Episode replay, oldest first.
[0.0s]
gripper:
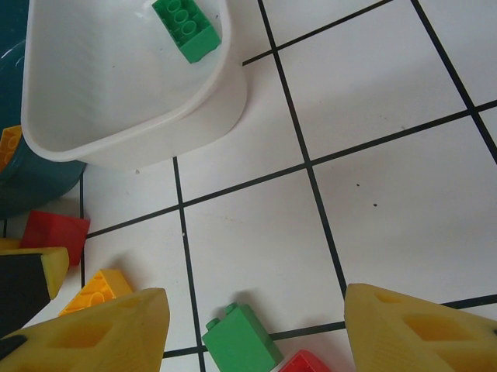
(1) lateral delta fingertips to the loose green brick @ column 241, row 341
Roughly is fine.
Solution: left 6mm
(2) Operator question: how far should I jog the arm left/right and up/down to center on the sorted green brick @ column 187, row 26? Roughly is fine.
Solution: left 52mm, up 80mm
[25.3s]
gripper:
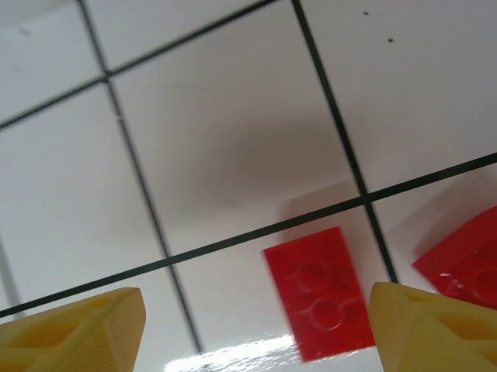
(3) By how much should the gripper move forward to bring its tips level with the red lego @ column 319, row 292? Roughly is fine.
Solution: roughly 22mm
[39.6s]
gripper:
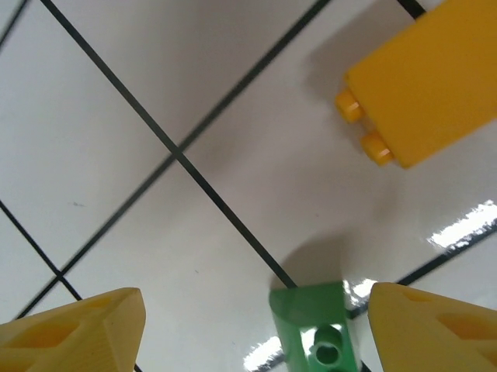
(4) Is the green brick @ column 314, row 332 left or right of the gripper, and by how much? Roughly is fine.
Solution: right 21mm
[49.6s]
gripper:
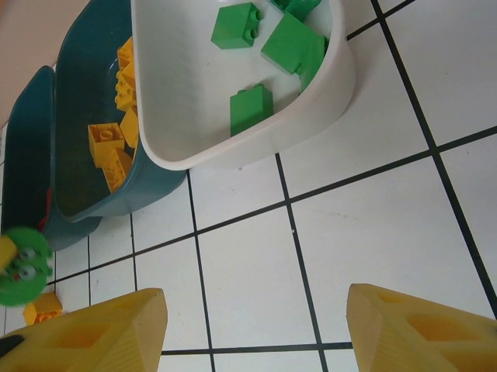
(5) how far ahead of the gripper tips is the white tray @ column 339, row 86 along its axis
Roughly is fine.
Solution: roughly 115mm
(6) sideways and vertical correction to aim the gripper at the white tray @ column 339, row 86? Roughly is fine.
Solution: right 49mm, up 47mm
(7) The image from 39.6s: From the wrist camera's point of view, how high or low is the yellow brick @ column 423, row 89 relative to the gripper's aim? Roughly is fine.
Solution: up 60mm
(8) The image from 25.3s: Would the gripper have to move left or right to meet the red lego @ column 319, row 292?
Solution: right
